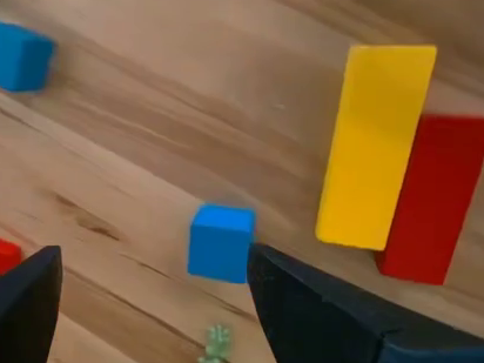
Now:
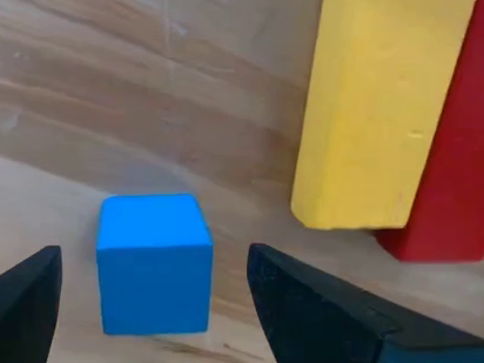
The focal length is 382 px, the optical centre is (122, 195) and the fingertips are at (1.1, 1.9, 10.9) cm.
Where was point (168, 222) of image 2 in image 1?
[232, 219]
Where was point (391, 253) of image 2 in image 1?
[378, 268]
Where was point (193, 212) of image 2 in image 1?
[249, 218]
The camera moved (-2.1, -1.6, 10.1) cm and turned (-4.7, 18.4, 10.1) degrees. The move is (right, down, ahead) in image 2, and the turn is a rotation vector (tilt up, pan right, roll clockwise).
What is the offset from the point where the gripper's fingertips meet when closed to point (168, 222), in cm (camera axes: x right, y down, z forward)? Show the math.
Match in image 1: (232, 219)
Lens distortion: small
Without the rotation = (232, 219) rotated by (4.7, -18.4, -10.1) degrees = (107, 179)
Disparity in x = 107 - 168 = -61 px
Pixels from centre = 107 - 122 = -15 px
Depth = (focal length * move right - pixels from centre * move ahead) / disparity = (382 * (-2.1) - (-15) * 10.1) / (-61) = (-802.2 - (-151.5)) / (-61) = -650.7 / (-61) = 10.7 cm
Right of the camera = (x - centre x) * depth / focal length = (168 - 122) * 10.7 / 382 = 1.3 cm
Down from the camera = (y - centre y) * depth / focal length = (222 - 195) * 10.7 / 382 = 0.8 cm
Offset = (right, down, depth) - fingertips = (1.3, 0.8, 10.7) - (1.1, 1.9, 10.9) = (0.2, -1.1, -0.2) cm
Between the fingers? maybe
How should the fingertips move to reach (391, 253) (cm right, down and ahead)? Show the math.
Match in image 1: (378, 268)
Lens distortion: small
Without the rotation = (378, 268) rotated by (4.7, -18.4, -10.1) degrees = (231, 199)
Disparity in x = 231 - 391 = -160 px
Pixels from centre = 231 - 122 = 109 px
Depth = (focal length * move right - pixels from centre * move ahead) / disparity = (382 * (-2.1) - 109 * 10.1) / (-160) = (-802.2 - 1100.9) / (-160) = -1903.1 / (-160) = 11.9 cm
Right of the camera = (x - centre x) * depth / focal length = (391 - 122) * 11.9 / 382 = 8.4 cm
Down from the camera = (y - centre y) * depth / focal length = (253 - 195) * 11.9 / 382 = 1.8 cm
Offset = (right, down, depth) - fingertips = (8.4, 1.8, 11.9) - (1.1, 1.9, 10.9) = (7.3, -0.1, 1.0) cm
Between the fingers? no
